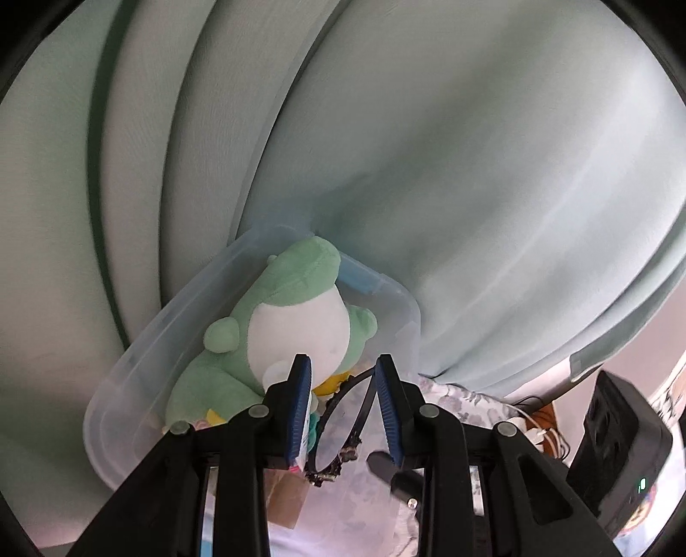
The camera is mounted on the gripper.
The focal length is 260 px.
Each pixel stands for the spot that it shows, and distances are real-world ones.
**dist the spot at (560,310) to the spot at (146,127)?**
Close to 18.8 inches.

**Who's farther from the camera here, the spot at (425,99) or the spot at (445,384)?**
The farther one is the spot at (445,384).

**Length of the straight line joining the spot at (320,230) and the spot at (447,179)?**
Just about 5.3 inches.

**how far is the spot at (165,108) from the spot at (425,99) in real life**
7.6 inches

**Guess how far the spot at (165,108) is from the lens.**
That's 4.2 inches.

